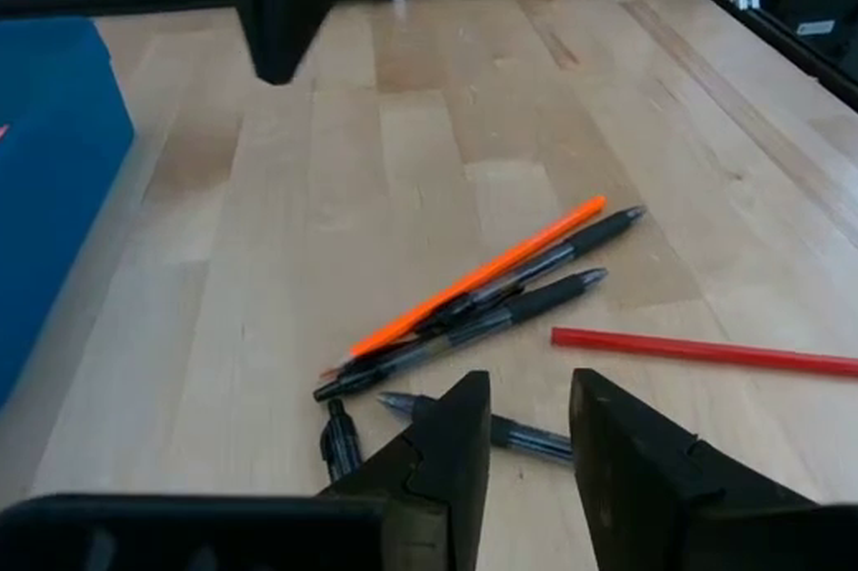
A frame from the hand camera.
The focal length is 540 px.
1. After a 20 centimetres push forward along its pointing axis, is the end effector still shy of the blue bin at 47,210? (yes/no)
No
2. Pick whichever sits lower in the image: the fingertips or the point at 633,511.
The point at 633,511
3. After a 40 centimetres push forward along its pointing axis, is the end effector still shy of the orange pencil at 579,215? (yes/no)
No
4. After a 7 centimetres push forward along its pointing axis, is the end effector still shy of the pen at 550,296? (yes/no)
Yes
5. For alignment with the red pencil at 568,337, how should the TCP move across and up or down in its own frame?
Right 2.6 centimetres; down 3.9 centimetres
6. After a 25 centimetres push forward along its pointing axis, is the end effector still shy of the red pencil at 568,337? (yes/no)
No
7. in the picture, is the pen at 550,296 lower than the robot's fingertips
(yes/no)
No
